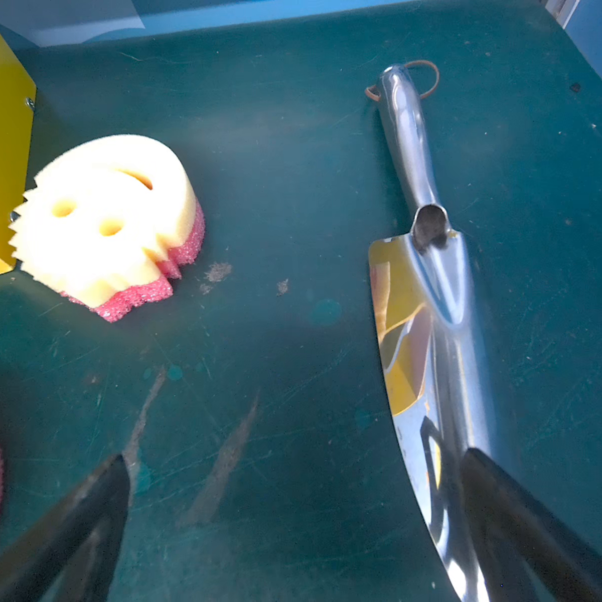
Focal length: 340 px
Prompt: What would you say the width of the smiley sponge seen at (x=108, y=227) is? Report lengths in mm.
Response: 105 mm

